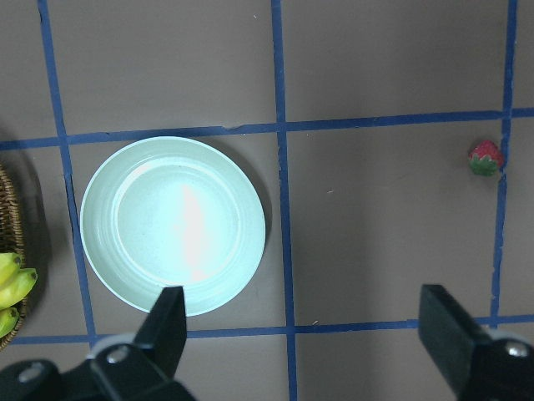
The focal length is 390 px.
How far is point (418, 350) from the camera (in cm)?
46.7
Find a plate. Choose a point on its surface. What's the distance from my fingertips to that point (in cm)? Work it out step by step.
Where the fingertips would meet: pixel (301, 294), depth: about 15.9 cm
Plate: pixel (171, 216), depth: about 43.4 cm
Forward = object depth - fingertip depth = 43.4 - 15.9 = 27.5 cm
Right of the fingertips: about -12.5 cm
Down from the fingertips: about -1.9 cm
Total distance = sqrt(forward^2 + right^2 + down^2) = sqrt(27.5^2 + (-12.5)^2 + (-1.9)^2) = 30.3 cm
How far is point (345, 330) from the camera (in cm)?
46.3
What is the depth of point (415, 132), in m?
0.418
